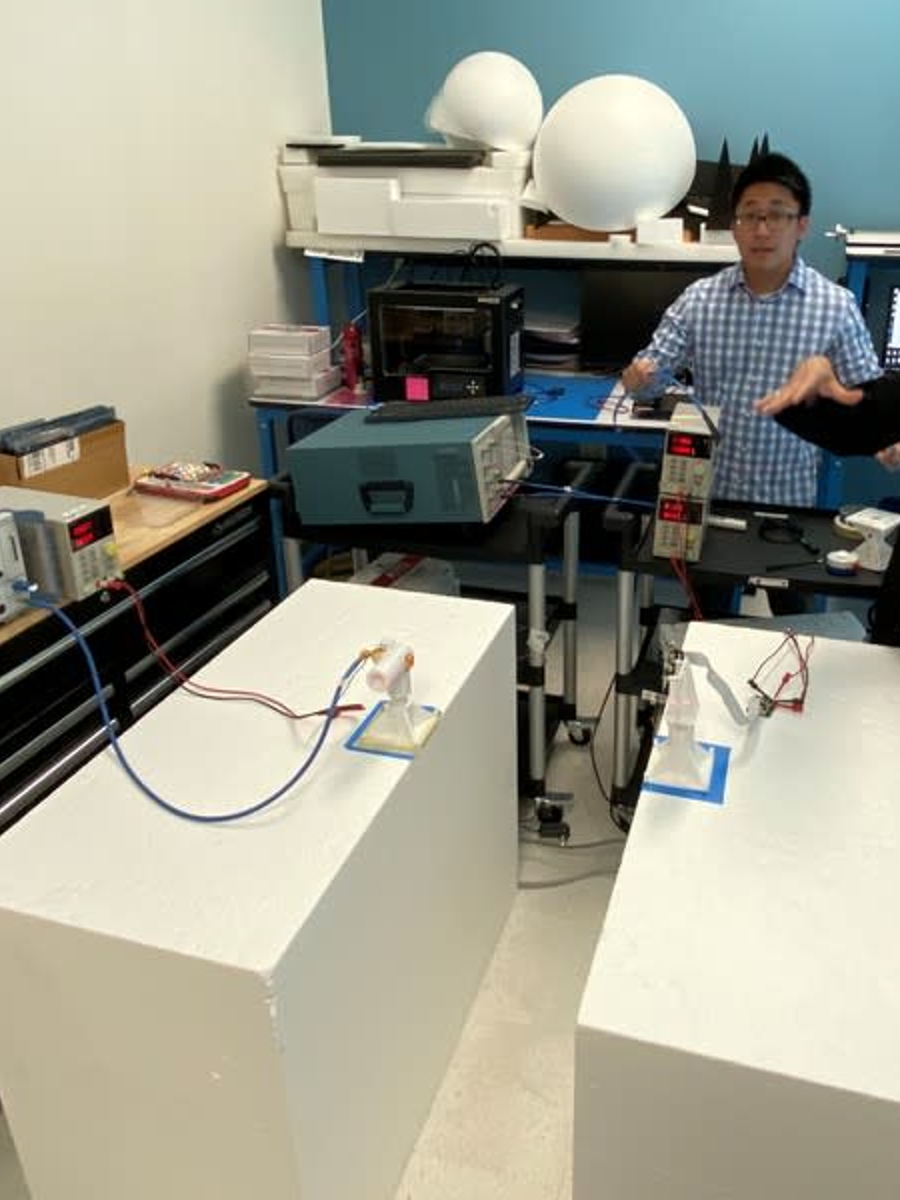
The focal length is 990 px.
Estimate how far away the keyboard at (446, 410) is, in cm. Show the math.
Edges: (368, 414), (527, 404)
Physical size: about 37.7 cm
Apparent size = sqrt((527 - 368)^2 + (414 - 404)^2) = 159 px
Depth = focal length * physical size / apparent size = 990 * 37.7 / 159 = 234.7 cm
